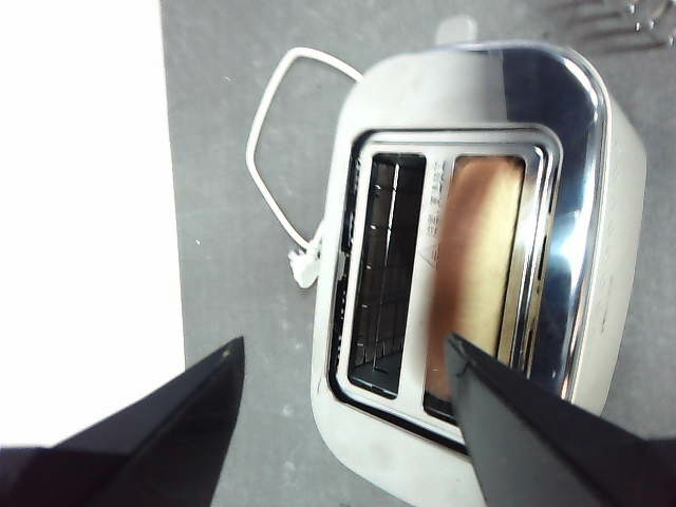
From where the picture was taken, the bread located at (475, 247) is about 24.0 centimeters away.
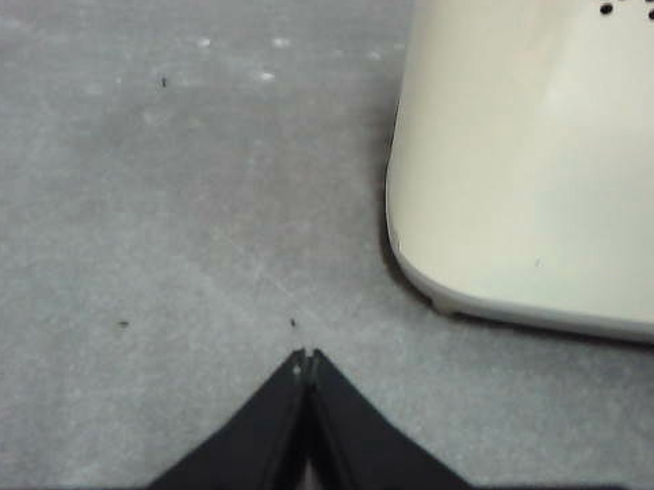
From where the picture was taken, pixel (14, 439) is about 21.2 centimeters away.
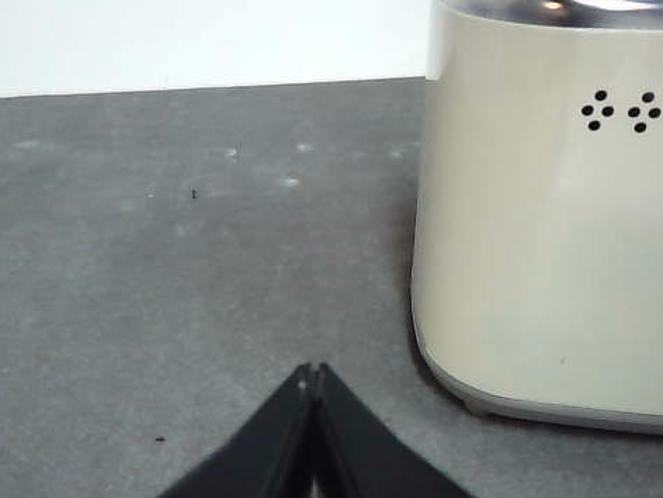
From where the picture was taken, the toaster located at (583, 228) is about 21.7 centimeters away.
